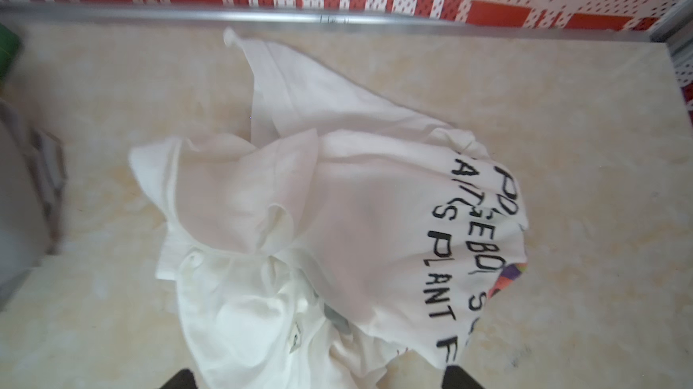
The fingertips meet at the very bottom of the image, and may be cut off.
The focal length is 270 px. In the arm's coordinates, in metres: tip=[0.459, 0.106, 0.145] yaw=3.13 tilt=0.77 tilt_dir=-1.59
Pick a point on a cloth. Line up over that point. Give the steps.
Cloth: at (308, 247)
Spot straight below the gripper: (318, 361)
Offset right in the picture ≈ -0.006 m
Offset up in the picture ≈ 0.057 m
Picture right, in the arm's axes = (cos(yaw), sin(yaw)) = (cos(3.13), sin(3.13)) = (-1.000, 0.012)
Picture up, in the arm's axes = (-sin(yaw), cos(yaw)) = (-0.012, -1.000)
Move = offset right × picture right + offset up × picture up = -0.006 × (-1.000, 0.012) + 0.057 × (-0.012, -1.000) = (0.005, -0.057) m
Goal = tip + move = (0.459, 0.106) + (0.005, -0.057) = (0.464, 0.049) m
Distance to move = √(0.005² + (-0.057)²) = 0.057 m
Already lined up (within 0.02 m)? 0.057 ≥ 0.02, so no
